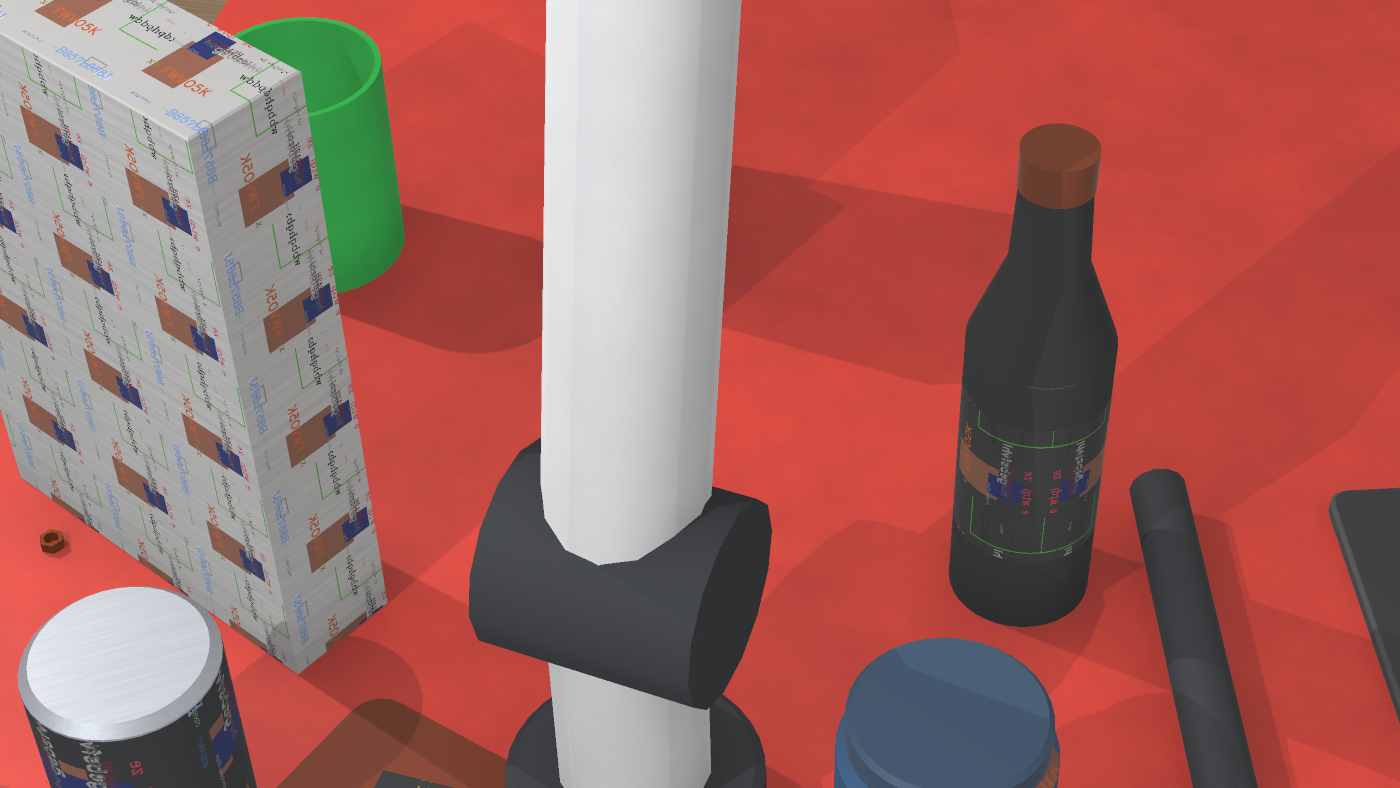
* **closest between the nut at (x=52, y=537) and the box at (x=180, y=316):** box
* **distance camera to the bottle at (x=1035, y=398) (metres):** 0.93
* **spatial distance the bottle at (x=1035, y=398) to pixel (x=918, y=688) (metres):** 0.14
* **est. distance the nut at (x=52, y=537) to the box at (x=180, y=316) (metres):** 0.22
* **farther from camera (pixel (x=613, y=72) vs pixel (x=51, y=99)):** pixel (x=51, y=99)
